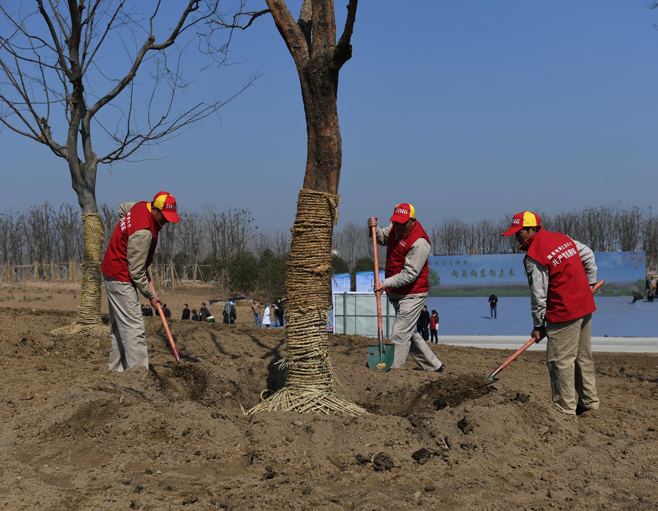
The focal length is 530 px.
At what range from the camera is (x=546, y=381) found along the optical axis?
6.00m

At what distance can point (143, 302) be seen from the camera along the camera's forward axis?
1088 inches

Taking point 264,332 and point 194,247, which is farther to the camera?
point 194,247

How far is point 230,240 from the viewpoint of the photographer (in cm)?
3894

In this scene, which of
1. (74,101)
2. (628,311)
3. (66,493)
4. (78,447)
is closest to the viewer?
(66,493)

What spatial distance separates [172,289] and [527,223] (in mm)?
29154

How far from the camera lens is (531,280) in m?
4.33

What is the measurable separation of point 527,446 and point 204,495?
6.64 feet

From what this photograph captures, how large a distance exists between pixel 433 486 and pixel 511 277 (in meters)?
28.0

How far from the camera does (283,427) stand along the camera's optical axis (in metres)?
3.43

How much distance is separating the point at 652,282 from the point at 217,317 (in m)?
31.3

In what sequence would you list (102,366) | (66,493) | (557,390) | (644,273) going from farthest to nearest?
(644,273) > (102,366) > (557,390) > (66,493)

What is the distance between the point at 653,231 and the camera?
164 ft

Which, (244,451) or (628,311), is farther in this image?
(628,311)

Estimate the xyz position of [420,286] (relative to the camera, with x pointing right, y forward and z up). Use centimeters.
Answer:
(90, 522, -31)

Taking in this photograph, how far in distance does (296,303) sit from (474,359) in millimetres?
4047

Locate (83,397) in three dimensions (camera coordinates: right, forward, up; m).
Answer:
(-1.69, 3.66, -0.98)

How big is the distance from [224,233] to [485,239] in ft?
69.8

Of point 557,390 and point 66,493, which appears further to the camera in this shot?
point 557,390

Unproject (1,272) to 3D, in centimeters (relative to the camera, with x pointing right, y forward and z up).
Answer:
(-2323, 3766, -122)

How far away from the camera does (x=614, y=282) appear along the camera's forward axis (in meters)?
28.9

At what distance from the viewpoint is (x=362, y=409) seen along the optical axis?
3.96m

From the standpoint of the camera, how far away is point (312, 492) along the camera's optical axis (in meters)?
2.61
